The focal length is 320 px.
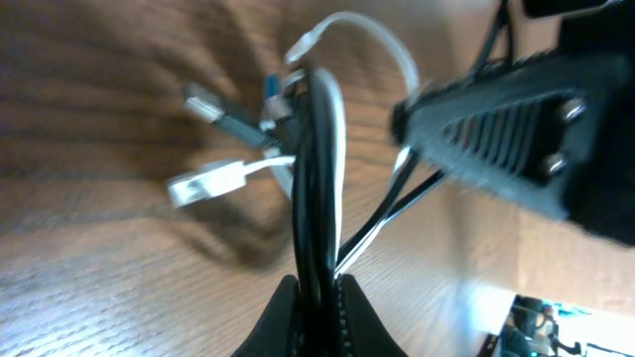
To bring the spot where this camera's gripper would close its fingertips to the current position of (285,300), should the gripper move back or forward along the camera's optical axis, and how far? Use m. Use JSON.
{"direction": "back", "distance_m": 0.020}

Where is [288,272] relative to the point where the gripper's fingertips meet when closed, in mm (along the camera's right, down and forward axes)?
(-18, 22, 95)

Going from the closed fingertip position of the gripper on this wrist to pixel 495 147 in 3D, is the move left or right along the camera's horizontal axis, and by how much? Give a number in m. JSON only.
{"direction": "right", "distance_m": 0.070}

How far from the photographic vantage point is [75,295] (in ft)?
0.358

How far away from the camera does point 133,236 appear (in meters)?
0.123

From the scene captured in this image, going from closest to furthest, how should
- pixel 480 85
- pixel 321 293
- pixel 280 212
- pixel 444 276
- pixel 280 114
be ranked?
pixel 321 293
pixel 480 85
pixel 280 114
pixel 280 212
pixel 444 276

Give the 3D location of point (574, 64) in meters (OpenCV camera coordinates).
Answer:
(0.091, -0.040, 0.113)

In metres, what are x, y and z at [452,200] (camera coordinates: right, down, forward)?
(0.176, 0.029, 0.425)

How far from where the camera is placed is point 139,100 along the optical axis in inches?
4.79

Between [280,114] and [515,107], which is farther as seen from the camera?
[280,114]

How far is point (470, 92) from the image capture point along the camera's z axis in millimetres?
118

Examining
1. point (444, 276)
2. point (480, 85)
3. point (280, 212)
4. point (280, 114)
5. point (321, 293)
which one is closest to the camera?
point (321, 293)

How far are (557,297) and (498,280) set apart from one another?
0.303 metres

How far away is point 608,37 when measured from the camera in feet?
0.396

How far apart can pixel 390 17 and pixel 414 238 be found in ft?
0.694

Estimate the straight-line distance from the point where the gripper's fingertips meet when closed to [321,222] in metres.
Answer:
0.021

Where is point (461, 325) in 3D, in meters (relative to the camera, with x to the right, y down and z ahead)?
(0.219, 0.227, 0.494)

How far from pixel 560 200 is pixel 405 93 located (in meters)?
0.193

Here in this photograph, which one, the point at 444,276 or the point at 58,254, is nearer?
the point at 58,254

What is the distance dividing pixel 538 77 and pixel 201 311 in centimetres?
16.8

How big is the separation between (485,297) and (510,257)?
0.262 m

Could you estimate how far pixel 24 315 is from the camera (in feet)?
0.326

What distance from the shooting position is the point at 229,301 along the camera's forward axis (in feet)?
0.521

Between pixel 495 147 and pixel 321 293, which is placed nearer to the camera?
pixel 321 293

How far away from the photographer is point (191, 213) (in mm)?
141

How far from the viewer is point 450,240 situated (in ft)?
1.409

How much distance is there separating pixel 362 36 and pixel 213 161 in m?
0.156
